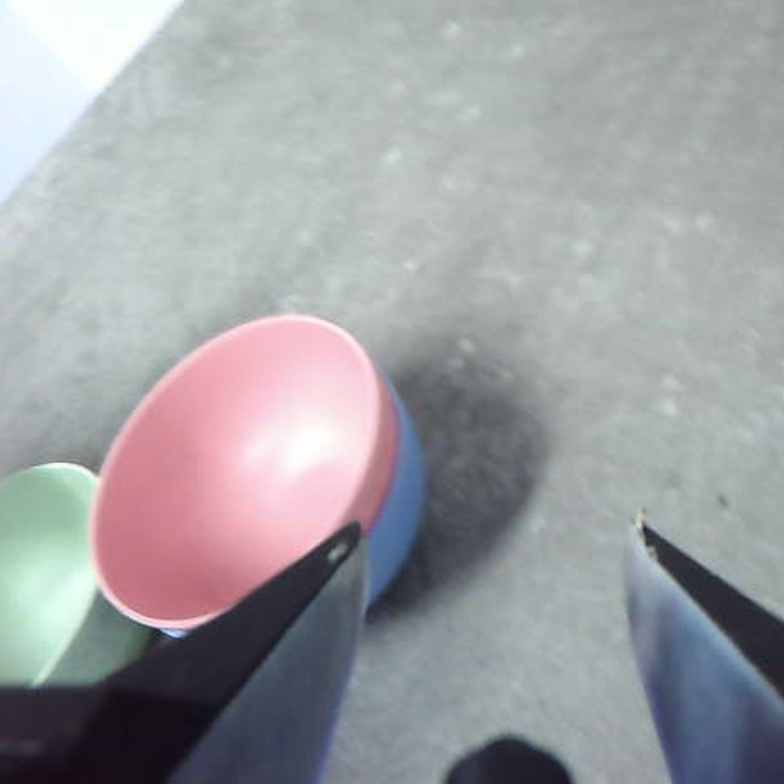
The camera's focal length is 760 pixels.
If the robot picked up the green bowl seen at (x=14, y=575), which horizontal direction would it need to carry it to reach the red bowl seen at (x=245, y=466)?
Answer: Right.
Horizontally in the photo, is the path from the green bowl seen at (x=14, y=575) to the blue bowl seen at (x=400, y=499) to the right or to the left?
Answer: Right.
which vertical way in the frame should the gripper move to line up with the green bowl seen at (x=14, y=575)?
Answer: Down.
